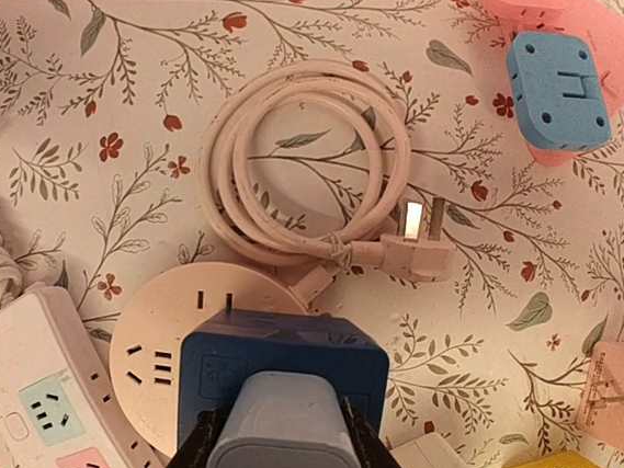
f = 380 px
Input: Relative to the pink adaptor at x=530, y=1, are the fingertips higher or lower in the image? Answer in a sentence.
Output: The fingertips are lower in the image.
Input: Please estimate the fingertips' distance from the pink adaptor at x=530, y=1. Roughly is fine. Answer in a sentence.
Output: Distance from the claw tips to the pink adaptor at x=530, y=1 is estimated at 24 centimetres.
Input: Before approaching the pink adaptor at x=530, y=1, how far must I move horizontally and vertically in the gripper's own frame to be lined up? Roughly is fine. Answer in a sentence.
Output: To line the gripper up with the pink adaptor at x=530, y=1 in its own frame, it should move 14 centimetres to the right and 14 centimetres up.
